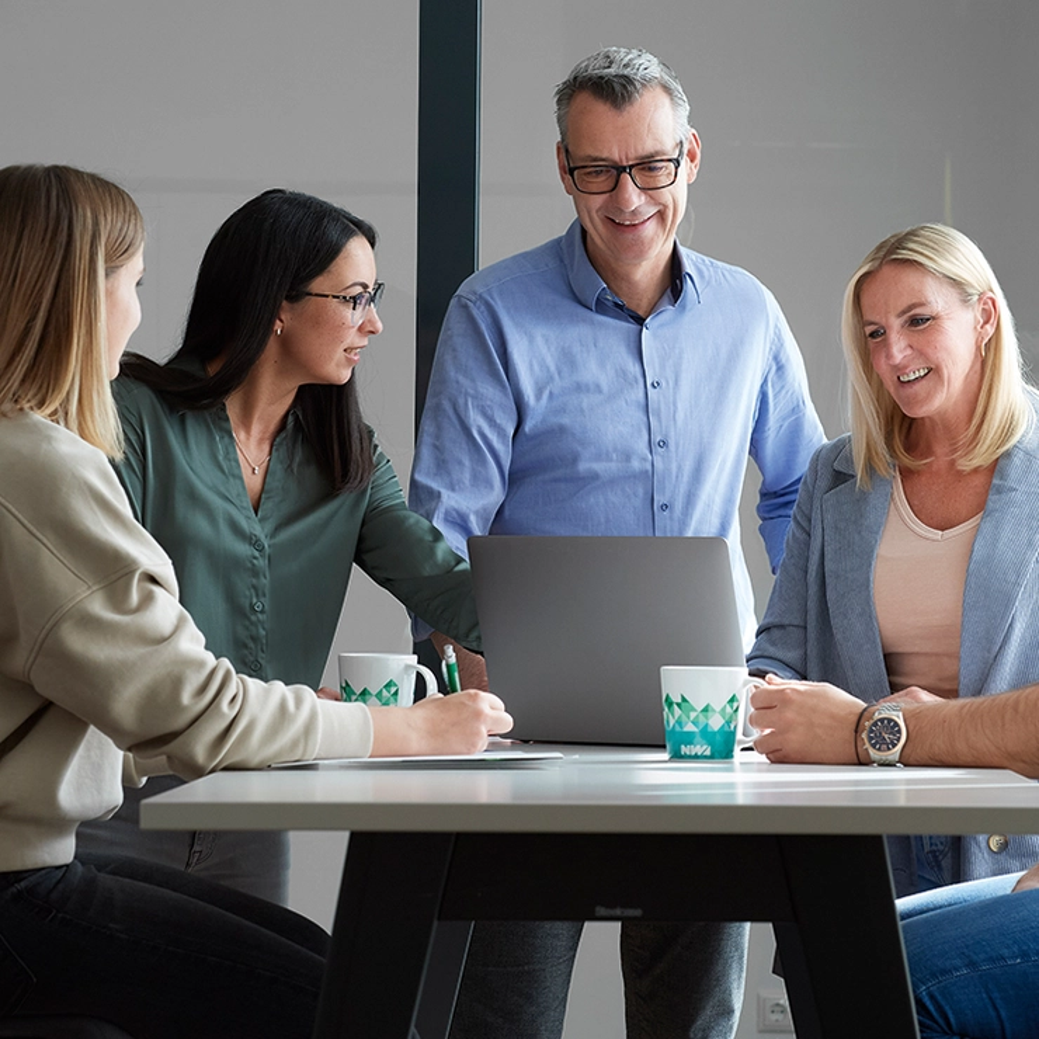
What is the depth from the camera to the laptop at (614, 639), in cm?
292.0
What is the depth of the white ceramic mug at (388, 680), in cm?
295.0
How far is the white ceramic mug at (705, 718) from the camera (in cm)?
278.3
